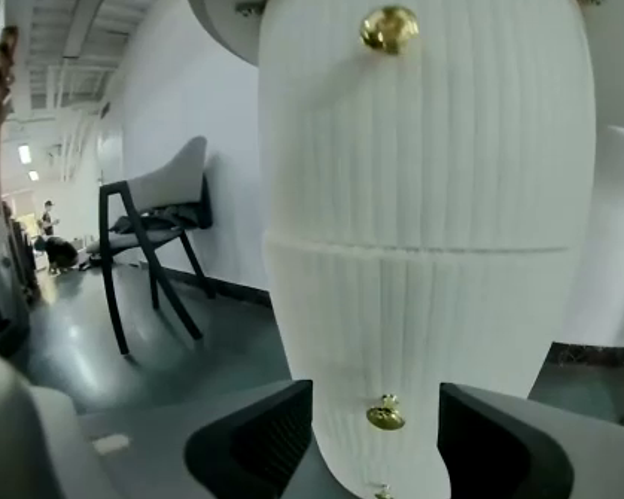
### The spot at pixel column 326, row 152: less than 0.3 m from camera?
Yes

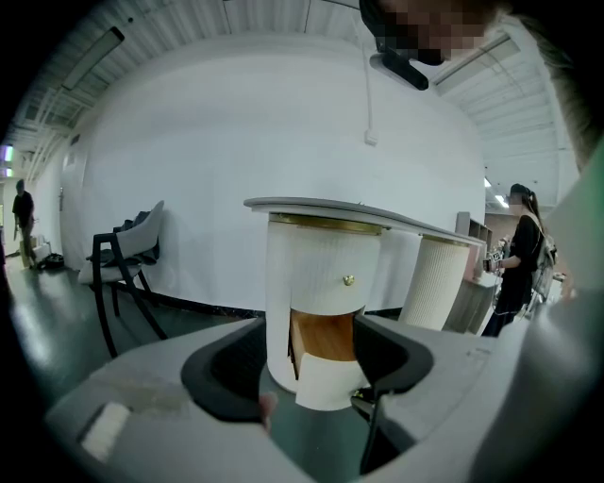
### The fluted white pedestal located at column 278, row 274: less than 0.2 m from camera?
No

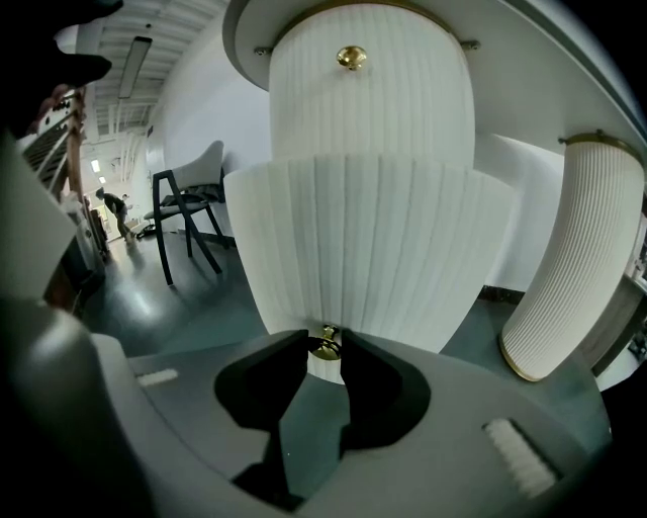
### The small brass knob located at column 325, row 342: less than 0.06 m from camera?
No

